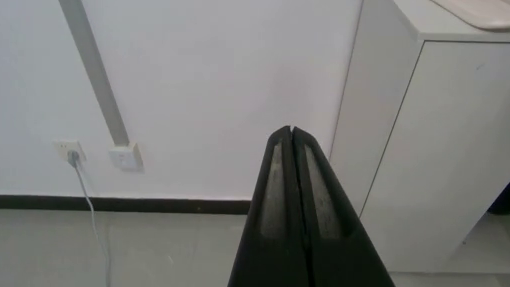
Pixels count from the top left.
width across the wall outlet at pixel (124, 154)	6.5 centimetres.
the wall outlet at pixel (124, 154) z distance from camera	73.2 centimetres.
